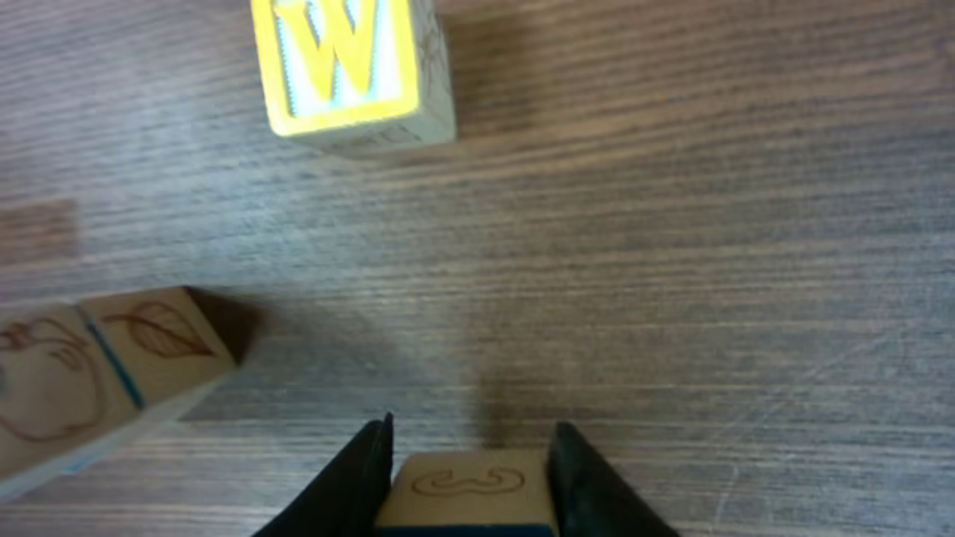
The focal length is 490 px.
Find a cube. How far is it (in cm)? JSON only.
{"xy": [475, 494], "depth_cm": 8.1}
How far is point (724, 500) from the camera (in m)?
0.110
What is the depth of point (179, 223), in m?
0.132
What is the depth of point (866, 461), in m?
0.104
